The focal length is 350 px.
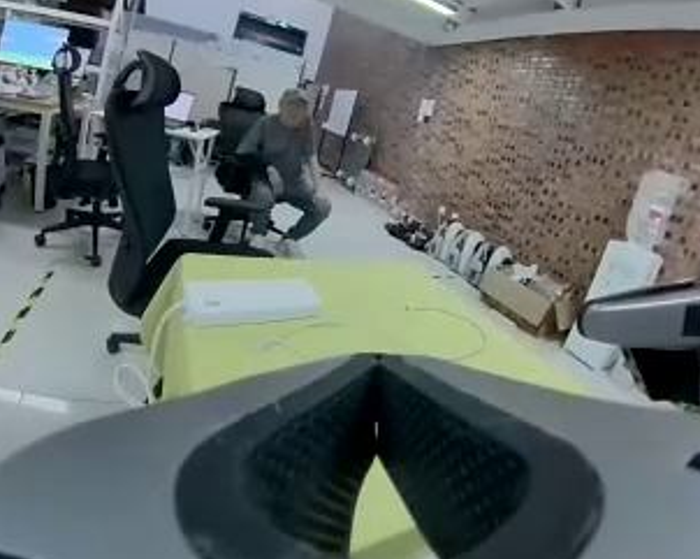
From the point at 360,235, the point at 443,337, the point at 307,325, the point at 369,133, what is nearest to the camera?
the point at 307,325

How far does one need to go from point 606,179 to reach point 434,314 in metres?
2.37

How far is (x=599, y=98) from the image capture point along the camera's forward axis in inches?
83.27

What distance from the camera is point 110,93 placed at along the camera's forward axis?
27.45 inches

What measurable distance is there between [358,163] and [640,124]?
414.8cm

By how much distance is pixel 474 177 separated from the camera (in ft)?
11.24

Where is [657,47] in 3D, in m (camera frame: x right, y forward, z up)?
(2.257, 1.619, 1.541)

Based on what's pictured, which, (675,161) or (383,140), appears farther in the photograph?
(383,140)

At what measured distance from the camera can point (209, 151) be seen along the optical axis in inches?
98.60

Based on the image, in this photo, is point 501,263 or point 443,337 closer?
point 443,337

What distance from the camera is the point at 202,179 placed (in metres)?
2.60

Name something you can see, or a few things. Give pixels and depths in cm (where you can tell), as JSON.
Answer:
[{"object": "lit monitor", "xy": [26, 40]}, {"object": "person", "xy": [288, 151], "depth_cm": 225.5}]

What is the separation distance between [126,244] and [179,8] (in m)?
6.88

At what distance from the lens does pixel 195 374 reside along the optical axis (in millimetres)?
437

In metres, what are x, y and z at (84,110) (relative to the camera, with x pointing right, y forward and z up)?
(-2.213, 2.257, 1.249)

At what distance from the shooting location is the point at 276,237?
9.274ft

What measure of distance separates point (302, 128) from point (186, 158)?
106.20 inches

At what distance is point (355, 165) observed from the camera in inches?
215.29
